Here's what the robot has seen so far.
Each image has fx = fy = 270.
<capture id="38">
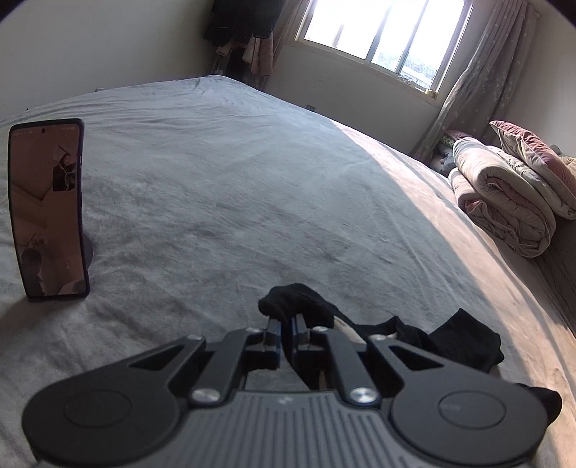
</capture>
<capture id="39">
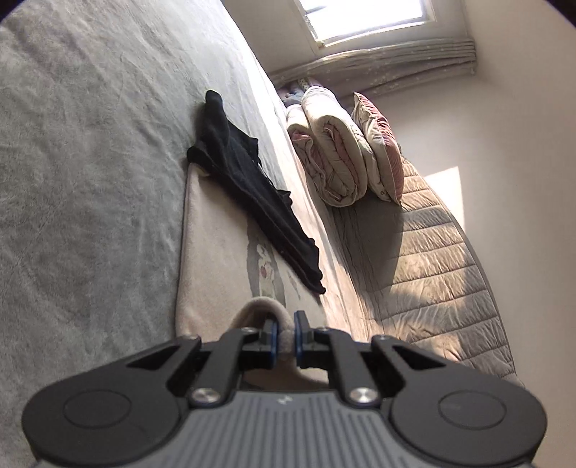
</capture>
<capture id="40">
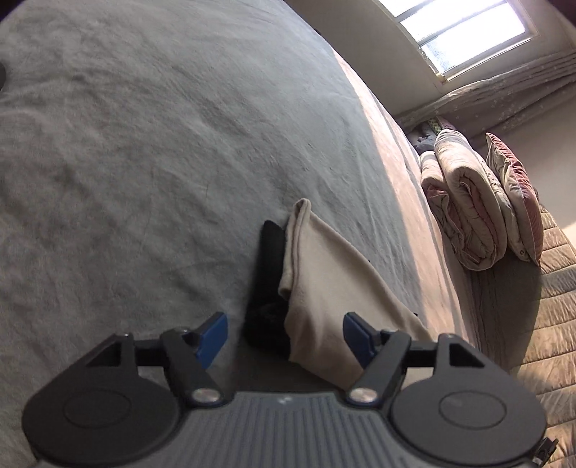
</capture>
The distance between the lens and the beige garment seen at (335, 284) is 0.24 m.
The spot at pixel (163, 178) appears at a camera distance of 0.18 m.
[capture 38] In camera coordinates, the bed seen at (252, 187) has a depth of 0.45 m.
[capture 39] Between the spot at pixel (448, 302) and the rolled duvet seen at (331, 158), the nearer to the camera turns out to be the spot at pixel (448, 302).
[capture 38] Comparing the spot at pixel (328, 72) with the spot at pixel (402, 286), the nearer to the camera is the spot at pixel (402, 286).
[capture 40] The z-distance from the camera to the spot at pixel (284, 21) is 0.67 m.
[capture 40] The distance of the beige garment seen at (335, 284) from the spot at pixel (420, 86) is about 2.38 m.
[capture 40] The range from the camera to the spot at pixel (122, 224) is 0.15 m.
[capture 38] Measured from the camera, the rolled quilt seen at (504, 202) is 0.78 m away.
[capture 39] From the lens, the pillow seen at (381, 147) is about 1.12 m away.
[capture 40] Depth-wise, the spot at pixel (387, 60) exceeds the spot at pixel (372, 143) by 1.07 m.
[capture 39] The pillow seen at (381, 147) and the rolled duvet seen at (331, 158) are 0.24 m apart.
